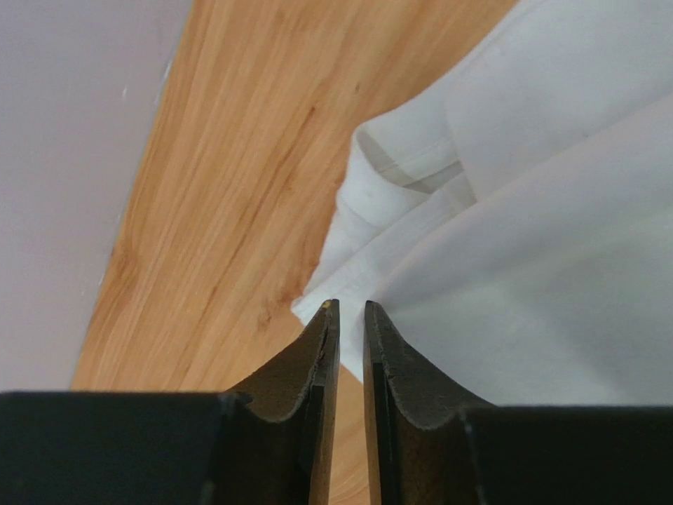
Which sits in front relative to the camera, the spot at pixel (188, 157) or the spot at pixel (118, 203)? Answer: The spot at pixel (188, 157).
Is it more than 20 centimeters from the camera to the spot at pixel (326, 354)? True or false? Answer: False.
From the camera's point of view, which is nearer: the spot at pixel (182, 303) or the spot at pixel (659, 388)? Answer: The spot at pixel (659, 388).
Is the spot at pixel (649, 285) at a shallower depth than the spot at pixel (160, 476)? True or false? Answer: False.
Straight-line distance, the spot at pixel (188, 157) to the spot at pixel (326, 354)? Answer: Approximately 19.8 centimeters.
How far is the spot at pixel (118, 203) to the spot at pixel (160, 476)? Answer: Approximately 30.6 centimeters.
For the log: distance between the spot at pixel (182, 303) and the spot at pixel (649, 285)? Answer: Approximately 25.3 centimeters.
